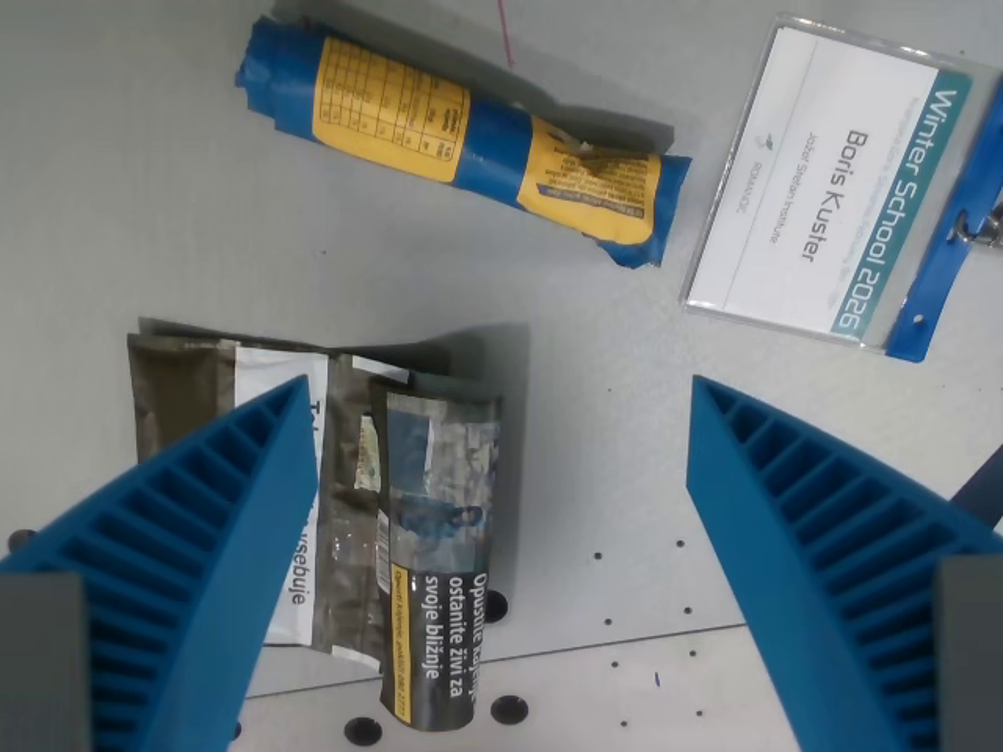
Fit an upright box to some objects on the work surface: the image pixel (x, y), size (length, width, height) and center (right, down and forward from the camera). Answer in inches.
- blue yellow wrapper roll: [325, 86], [5.8, 1.4, 1.3], [-0.4, -3.2, 12.7] in

